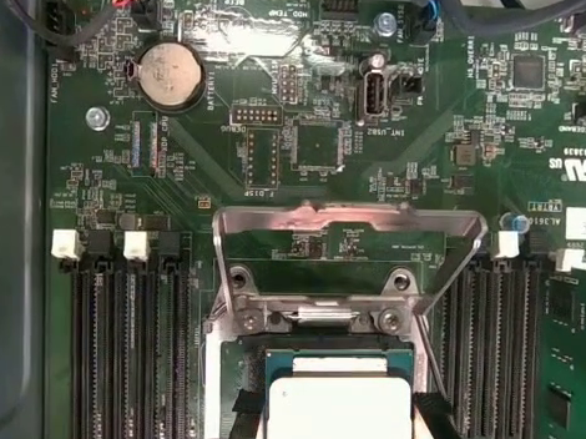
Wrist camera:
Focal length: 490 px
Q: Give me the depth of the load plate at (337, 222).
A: 17.1 centimeters.
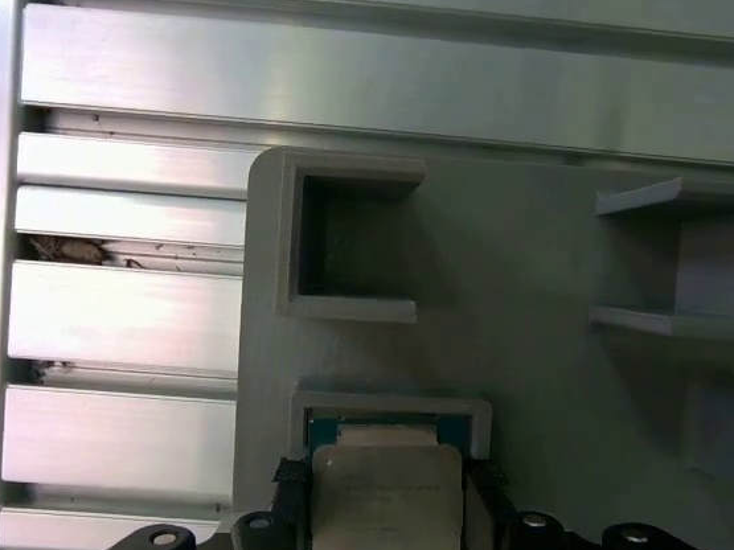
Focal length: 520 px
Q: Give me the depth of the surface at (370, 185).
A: 13.5 centimeters.
